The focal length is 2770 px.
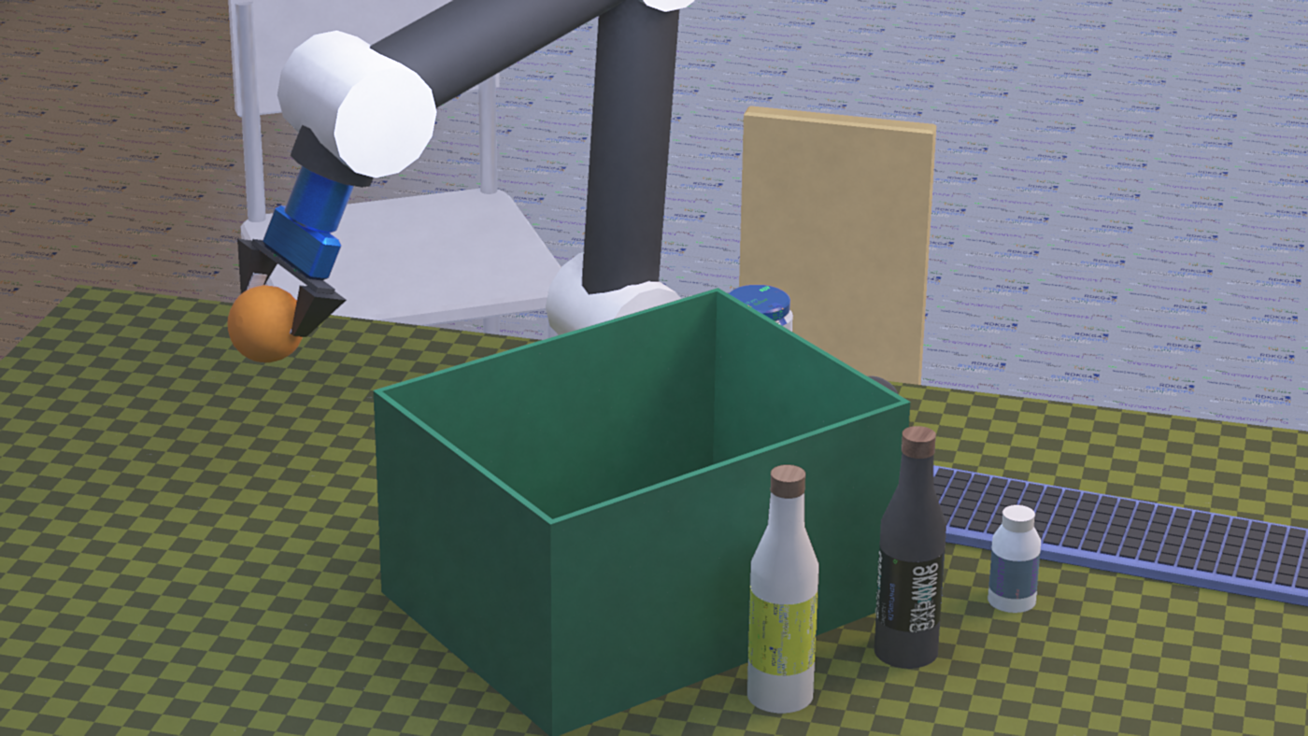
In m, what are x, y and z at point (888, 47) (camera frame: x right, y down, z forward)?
(0.543, -0.744, 6.415)

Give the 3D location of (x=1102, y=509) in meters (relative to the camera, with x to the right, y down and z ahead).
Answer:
(0.454, 0.143, 2.801)

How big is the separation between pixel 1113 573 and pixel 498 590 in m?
0.641

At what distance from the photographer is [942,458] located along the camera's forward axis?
9.611 feet

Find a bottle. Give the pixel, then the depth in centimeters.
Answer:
[911,560], 251.4 centimeters

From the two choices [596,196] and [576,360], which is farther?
[596,196]

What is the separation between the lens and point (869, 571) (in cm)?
262.5

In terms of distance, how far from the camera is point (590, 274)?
115.71 inches

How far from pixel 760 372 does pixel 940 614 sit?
0.331 meters

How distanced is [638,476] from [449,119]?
327.1 centimetres

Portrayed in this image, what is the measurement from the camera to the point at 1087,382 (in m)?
4.905

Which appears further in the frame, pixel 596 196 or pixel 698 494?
pixel 596 196

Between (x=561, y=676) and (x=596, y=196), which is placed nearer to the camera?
(x=561, y=676)

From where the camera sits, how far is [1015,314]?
5150 mm

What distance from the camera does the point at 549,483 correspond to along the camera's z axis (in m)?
2.744

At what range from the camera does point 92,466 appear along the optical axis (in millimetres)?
2895

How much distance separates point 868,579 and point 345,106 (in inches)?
26.27

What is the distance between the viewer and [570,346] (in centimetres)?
269.2
